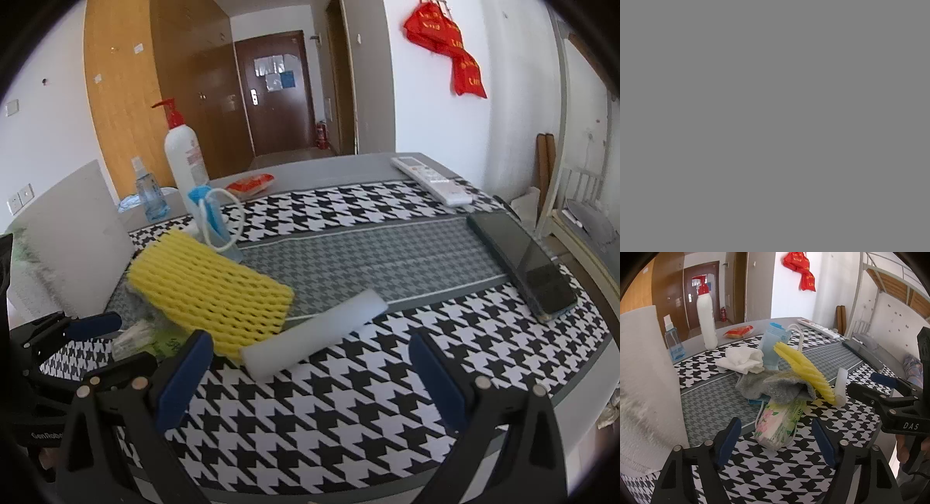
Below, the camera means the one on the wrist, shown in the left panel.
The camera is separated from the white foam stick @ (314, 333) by 0.152 metres.
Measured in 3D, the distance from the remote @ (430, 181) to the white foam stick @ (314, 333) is 0.280 metres.
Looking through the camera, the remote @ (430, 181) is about 0.299 metres away.
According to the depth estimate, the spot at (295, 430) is 0.113 metres from the camera.
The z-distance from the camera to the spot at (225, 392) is 0.135 metres.
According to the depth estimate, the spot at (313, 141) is 3.438 metres from the camera.
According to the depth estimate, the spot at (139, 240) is 0.323 metres from the camera.
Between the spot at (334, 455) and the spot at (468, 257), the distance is 0.210 metres.
